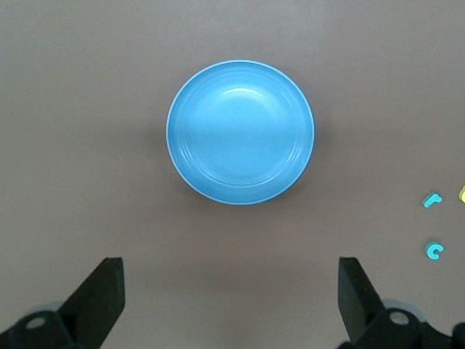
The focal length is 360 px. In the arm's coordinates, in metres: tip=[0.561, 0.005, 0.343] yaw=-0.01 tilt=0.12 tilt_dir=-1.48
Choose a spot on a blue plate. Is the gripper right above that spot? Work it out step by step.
Blue plate: pixel (240, 134)
Where the gripper would land: (244, 121)
Offset right in the image ≈ -0.006 m
Offset up in the image ≈ -0.018 m
Image right, in the arm's axes = (cos(yaw), sin(yaw)) = (cos(-0.01), sin(-0.01)) = (1.000, -0.010)
Image up, in the arm's axes = (-sin(yaw), cos(yaw)) = (0.010, 1.000)
Move = offset right * image right + offset up * image up = -0.006 * (1.000, -0.010) + (-0.018) * (0.010, 1.000) = (-0.006, -0.018) m
Goal = tip + move = (0.561, 0.005) + (-0.006, -0.018) = (0.555, -0.013) m
Distance to move = sqrt((-0.006)^2 + (-0.018)^2) = 0.019 m
Lined up (within 0.02 m)? 0.019 < 0.02, so yes
